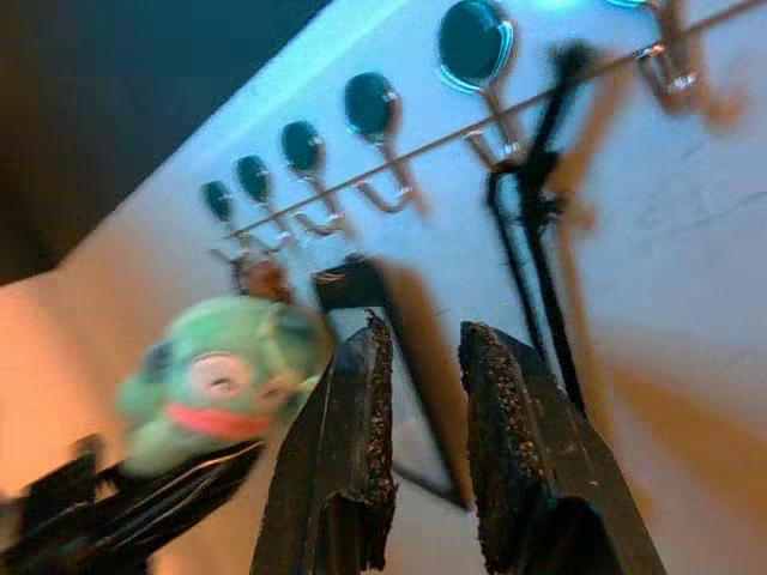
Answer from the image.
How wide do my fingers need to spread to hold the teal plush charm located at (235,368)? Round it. 6cm
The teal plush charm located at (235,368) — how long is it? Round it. 9cm
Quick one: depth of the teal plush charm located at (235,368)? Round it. 19cm
